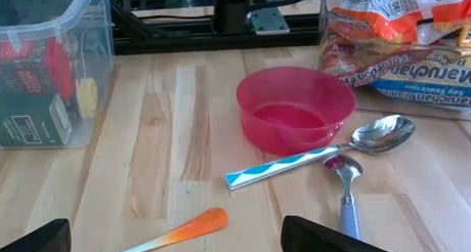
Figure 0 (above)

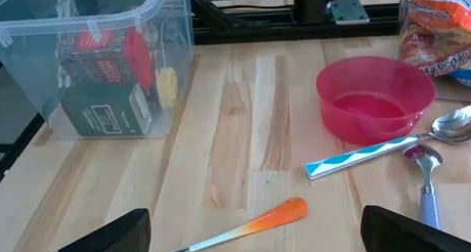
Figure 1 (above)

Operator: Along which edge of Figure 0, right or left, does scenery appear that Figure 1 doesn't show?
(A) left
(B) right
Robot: (B) right
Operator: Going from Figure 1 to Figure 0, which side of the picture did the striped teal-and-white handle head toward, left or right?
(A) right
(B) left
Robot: (B) left
